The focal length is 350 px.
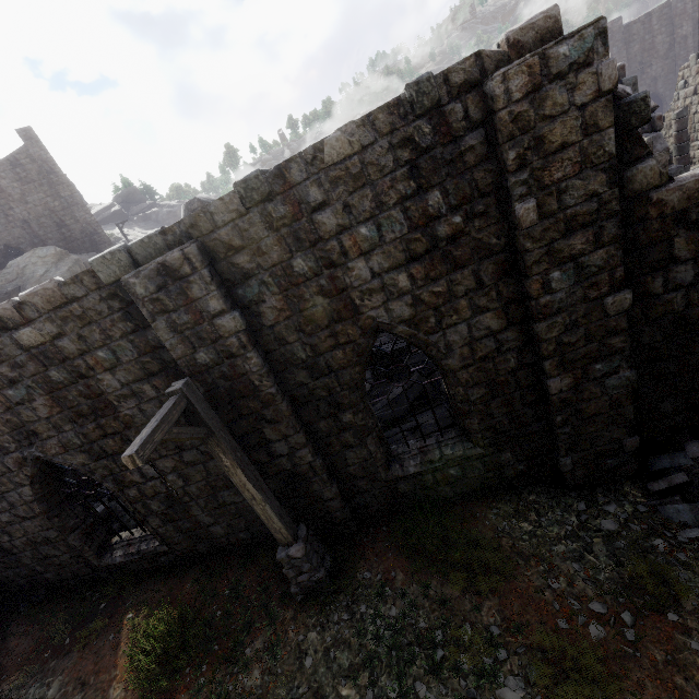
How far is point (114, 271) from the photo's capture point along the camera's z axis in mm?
5328

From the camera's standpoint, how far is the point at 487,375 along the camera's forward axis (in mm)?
6070

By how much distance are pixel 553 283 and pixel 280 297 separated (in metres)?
4.08

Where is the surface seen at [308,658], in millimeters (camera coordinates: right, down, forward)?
(-675, 5083, 5758)

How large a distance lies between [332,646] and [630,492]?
19.4 feet

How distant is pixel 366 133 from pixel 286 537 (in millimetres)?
6558

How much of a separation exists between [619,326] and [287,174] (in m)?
5.38

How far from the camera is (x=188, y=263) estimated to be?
199 inches

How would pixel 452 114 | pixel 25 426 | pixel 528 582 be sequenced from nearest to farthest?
pixel 452 114 → pixel 528 582 → pixel 25 426

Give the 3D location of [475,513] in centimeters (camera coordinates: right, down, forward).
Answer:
(253, 330, 702)

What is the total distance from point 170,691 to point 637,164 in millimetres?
10967

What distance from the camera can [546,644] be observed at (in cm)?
483

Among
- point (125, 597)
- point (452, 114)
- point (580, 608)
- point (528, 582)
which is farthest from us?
point (125, 597)

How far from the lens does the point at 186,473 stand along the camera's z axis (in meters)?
7.26

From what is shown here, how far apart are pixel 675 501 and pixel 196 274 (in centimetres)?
858

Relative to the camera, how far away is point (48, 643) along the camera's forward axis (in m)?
7.77

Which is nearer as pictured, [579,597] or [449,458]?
[579,597]

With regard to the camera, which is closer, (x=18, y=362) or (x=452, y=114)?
(x=452, y=114)

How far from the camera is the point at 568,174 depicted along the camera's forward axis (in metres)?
4.44

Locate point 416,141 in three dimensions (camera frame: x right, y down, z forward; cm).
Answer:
(88, -272, 457)

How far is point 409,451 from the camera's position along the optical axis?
23.8ft

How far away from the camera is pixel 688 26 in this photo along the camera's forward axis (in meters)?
33.8

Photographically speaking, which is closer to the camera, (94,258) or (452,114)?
(452,114)
